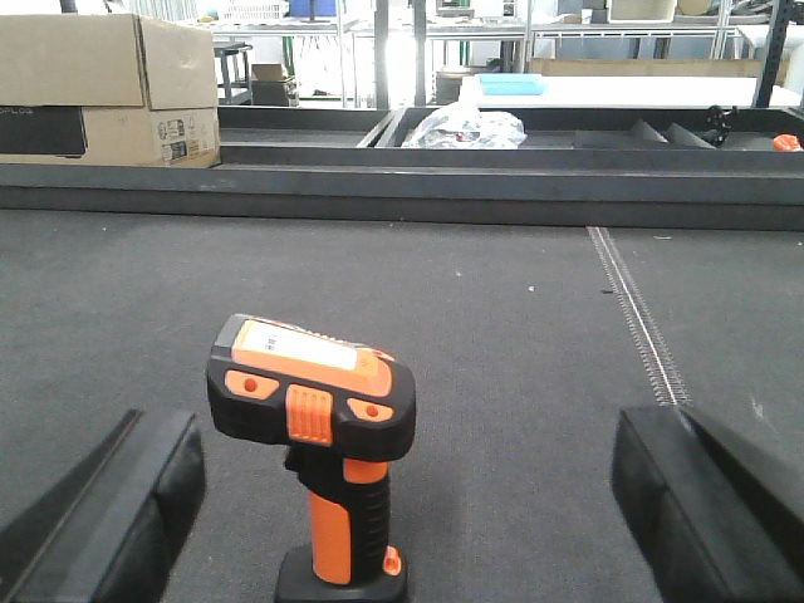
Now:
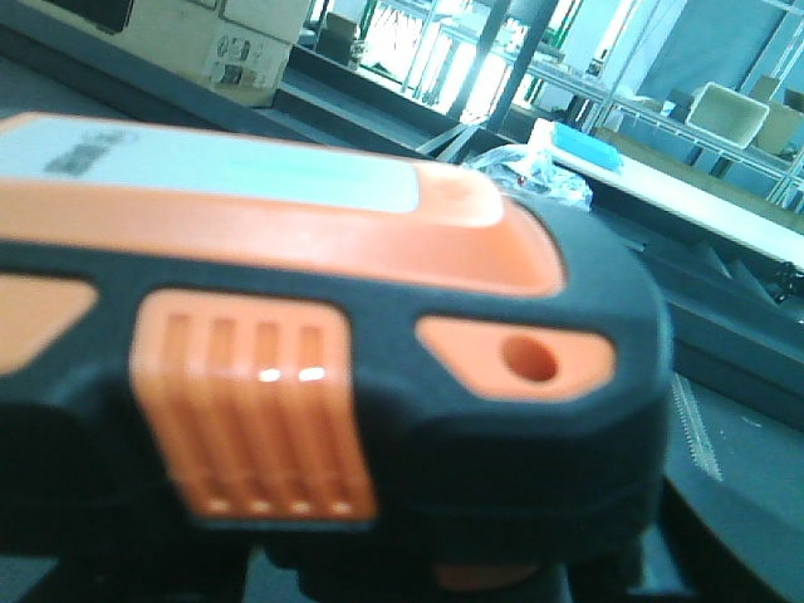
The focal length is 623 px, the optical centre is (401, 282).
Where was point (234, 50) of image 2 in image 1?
[172, 131]
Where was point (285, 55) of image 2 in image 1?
[215, 118]
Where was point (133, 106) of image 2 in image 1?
[116, 203]
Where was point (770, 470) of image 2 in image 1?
[678, 263]
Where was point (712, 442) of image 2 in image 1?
[627, 261]
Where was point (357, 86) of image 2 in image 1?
[292, 117]
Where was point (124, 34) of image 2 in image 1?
[88, 153]
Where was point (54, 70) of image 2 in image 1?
[49, 202]
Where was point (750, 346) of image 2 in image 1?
[638, 181]
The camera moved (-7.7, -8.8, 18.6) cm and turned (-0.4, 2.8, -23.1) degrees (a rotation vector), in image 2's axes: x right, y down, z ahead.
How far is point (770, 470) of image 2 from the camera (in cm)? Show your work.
Match in image 1: (678, 263)
Lens distortion: small
With the camera's turn undone = (678, 263) rotated by (0.4, -2.8, 23.1) degrees = (629, 361)
Shift in x = 629 - 770 = -141 px
Pixels from centre = 629 - 401 = 228 px
Depth = (focal length * move right - pixels from centre * move ahead) / shift = (623 * (-7.7) - 228 * 18.6) / (-141) = (-4797.1 - 4240.8) / (-141) = -9037.9 / (-141) = 64.1 cm
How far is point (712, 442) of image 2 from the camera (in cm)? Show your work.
Match in image 1: (627, 261)
Lens distortion: small
With the camera's turn undone = (627, 261) rotated by (0.4, -2.8, 23.1) degrees = (585, 340)
Shift in x = 585 - 712 = -127 px
Pixels from centre = 585 - 401 = 184 px
Depth = (focal length * move right - pixels from centre * move ahead) / shift = (623 * (-7.7) - 184 * 18.6) / (-127) = (-4797.1 - 3422.4) / (-127) = -8219.5 / (-127) = 64.7 cm
